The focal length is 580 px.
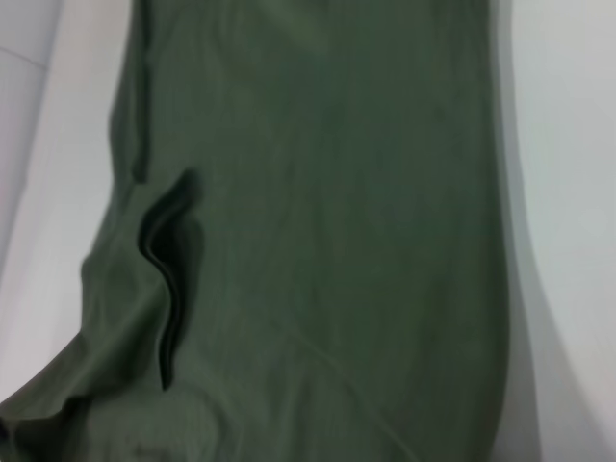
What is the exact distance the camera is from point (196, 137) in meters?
0.461

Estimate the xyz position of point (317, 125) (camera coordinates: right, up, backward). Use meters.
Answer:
(0.002, 0.062, -0.335)

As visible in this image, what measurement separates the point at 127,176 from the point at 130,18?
0.220 m

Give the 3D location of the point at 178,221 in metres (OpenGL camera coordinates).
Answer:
(-0.102, 0.009, -0.443)

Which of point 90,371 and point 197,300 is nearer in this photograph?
point 197,300

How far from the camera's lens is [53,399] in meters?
0.509

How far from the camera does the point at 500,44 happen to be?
253mm

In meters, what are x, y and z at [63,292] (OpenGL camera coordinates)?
(-0.266, -0.062, -0.627)

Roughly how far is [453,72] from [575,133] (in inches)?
2.87

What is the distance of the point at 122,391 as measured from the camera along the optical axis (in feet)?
1.461

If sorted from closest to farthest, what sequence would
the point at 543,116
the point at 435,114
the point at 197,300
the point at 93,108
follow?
1. the point at 543,116
2. the point at 435,114
3. the point at 197,300
4. the point at 93,108

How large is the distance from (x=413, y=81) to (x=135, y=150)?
329 millimetres

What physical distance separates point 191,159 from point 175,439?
0.680 feet

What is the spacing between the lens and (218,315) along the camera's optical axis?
371 millimetres

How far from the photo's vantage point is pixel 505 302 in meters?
0.237

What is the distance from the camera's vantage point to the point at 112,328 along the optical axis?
47.0cm

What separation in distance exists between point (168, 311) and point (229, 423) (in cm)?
11.0

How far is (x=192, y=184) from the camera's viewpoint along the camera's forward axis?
1.453 ft

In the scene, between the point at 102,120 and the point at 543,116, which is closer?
the point at 543,116

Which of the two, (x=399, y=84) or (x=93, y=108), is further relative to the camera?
(x=93, y=108)

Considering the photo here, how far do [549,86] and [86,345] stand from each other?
423 mm

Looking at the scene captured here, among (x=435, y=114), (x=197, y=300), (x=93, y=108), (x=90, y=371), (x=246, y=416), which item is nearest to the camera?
(x=435, y=114)

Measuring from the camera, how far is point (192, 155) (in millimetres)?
458
